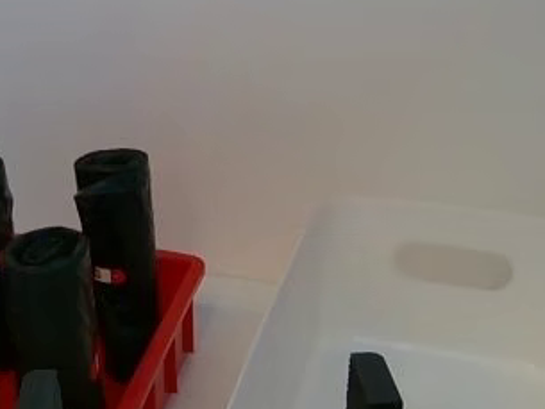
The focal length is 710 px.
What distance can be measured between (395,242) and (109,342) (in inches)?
8.23

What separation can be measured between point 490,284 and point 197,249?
0.802 feet

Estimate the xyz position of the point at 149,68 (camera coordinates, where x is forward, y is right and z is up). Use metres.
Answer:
(0.558, -0.100, 0.110)

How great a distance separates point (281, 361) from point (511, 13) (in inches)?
11.15

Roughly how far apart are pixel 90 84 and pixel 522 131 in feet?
1.106

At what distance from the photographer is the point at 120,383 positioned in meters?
0.477

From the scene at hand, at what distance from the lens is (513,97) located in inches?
20.43

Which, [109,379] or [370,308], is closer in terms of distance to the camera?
[109,379]

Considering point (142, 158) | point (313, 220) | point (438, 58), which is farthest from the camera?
point (438, 58)

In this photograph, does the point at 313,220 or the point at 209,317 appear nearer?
the point at 313,220

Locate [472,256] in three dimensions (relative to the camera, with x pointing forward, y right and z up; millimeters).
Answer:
(502, 135, -35)

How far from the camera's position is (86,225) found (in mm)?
429

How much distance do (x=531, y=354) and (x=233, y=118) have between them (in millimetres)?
274

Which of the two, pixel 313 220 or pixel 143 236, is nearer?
pixel 143 236

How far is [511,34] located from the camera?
50.0 cm

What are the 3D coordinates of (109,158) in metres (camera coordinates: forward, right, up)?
(0.433, -0.102, 0.029)

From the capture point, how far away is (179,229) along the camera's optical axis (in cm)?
61.7

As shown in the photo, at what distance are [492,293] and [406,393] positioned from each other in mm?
91

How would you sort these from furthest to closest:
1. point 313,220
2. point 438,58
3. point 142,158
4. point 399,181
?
1. point 399,181
2. point 438,58
3. point 313,220
4. point 142,158

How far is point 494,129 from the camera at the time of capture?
53.1 cm

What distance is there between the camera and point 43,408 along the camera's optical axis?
0.149 m

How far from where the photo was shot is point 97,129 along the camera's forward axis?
0.588m

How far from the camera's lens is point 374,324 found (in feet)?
1.755
